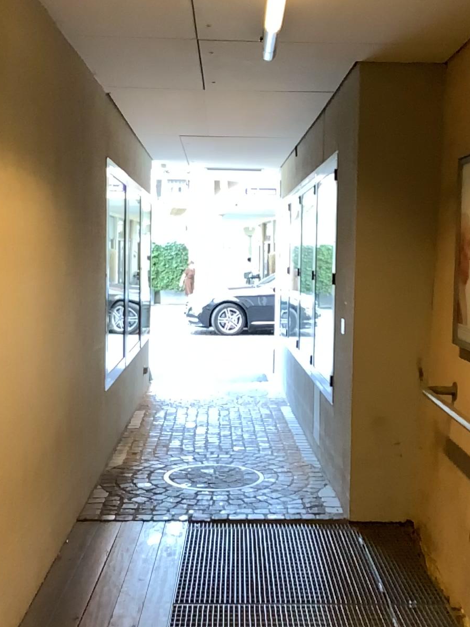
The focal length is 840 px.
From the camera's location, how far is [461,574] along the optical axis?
3699mm

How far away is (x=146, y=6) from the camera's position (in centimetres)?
356

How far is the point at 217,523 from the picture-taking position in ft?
15.2

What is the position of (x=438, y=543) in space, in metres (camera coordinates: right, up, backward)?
(0.99, -1.12, -4.10)

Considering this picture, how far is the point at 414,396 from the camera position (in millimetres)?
4713

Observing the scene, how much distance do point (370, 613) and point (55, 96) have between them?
2.71 metres

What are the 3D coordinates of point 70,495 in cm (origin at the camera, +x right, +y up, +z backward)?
(-87, -97, -456)

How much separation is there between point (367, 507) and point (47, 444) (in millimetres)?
1897

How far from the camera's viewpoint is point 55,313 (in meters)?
4.05

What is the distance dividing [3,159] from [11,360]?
753 mm

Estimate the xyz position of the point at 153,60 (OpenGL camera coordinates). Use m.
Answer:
(-0.45, 1.40, -4.67)

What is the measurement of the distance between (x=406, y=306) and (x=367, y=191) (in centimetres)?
69

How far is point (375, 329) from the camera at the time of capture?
15.6 ft

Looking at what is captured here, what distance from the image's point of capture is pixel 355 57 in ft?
14.9

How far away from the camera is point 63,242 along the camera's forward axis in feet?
13.8

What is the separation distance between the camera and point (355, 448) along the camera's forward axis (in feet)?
15.6
